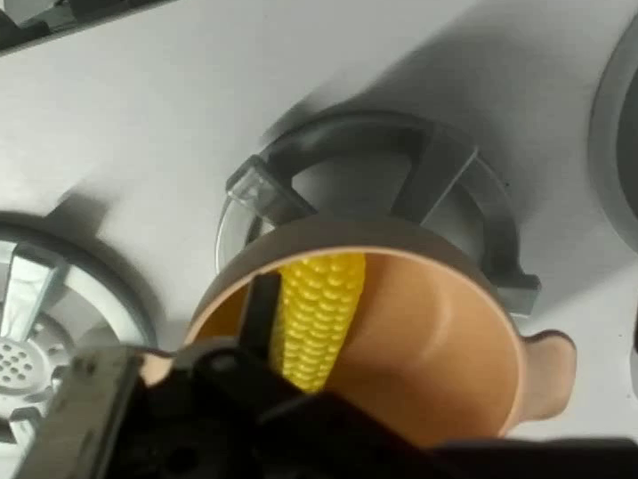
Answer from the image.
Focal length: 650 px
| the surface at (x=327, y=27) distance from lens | 237 mm. |
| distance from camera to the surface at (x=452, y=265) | 202 mm. |
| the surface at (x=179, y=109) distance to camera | 254 mm. |
